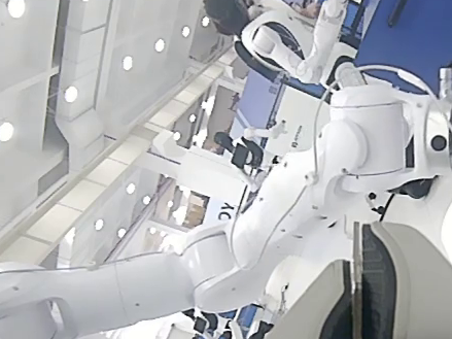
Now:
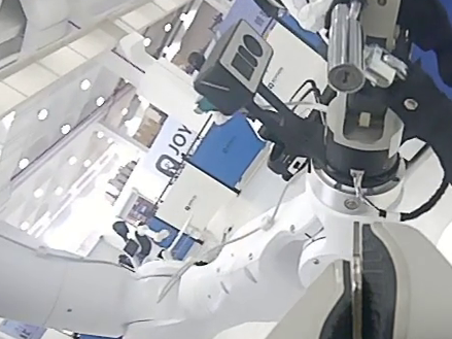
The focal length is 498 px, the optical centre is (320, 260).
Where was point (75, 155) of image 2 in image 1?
[132, 250]
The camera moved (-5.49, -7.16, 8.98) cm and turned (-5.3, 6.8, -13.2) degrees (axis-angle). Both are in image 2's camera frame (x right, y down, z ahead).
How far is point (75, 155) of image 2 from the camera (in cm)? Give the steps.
Match in image 1: (132, 250)
Lens distortion: small
With the camera's turn undone = (132, 250) rotated by (5.3, -6.8, 13.2) degrees = (72, 150)
Shift in y = 150 - 155 = -5 px, too small to triangulate
Depth by eye ≈ 537.9 cm
